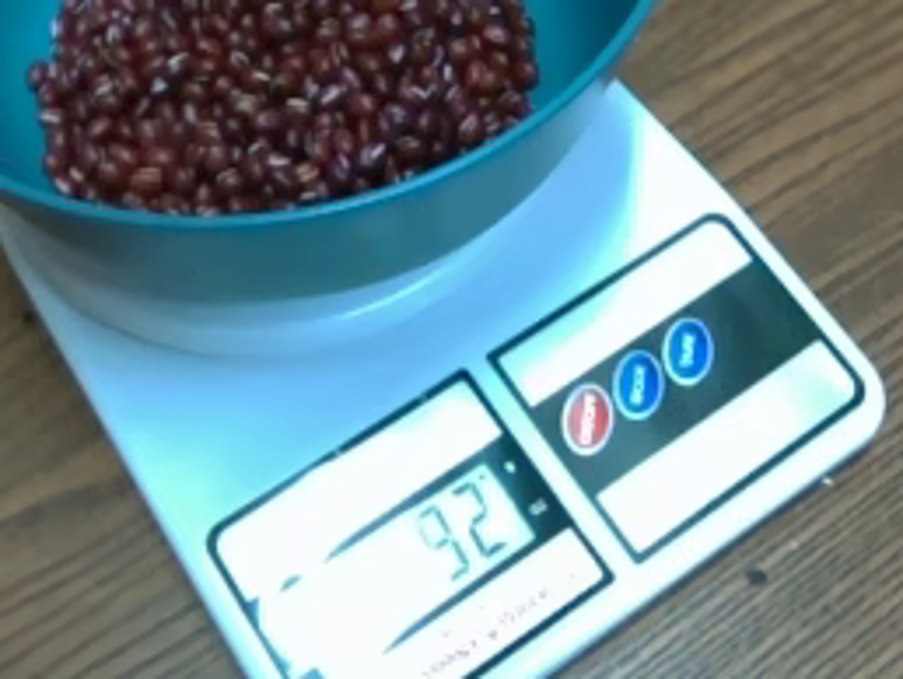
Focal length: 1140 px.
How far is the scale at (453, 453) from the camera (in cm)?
26.4
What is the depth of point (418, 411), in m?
0.252
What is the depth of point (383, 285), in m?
0.225
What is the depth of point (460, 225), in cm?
21.0
